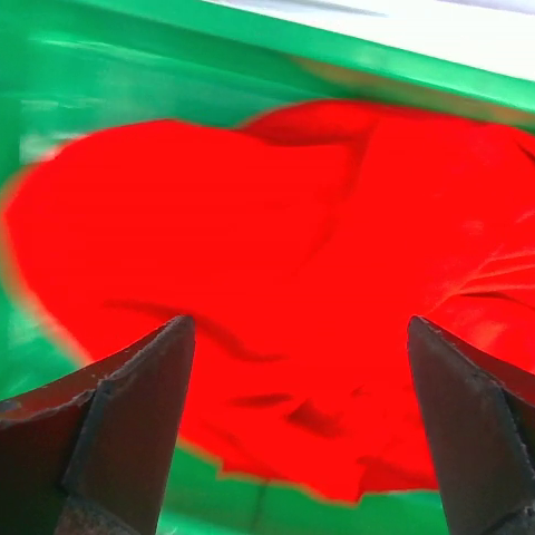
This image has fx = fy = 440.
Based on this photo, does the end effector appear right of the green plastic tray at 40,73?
Yes.
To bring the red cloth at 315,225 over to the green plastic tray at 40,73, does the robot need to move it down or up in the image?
Up.
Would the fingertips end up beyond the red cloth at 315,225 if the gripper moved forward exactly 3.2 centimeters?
No.
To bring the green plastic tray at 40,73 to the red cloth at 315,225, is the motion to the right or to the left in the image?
Right.
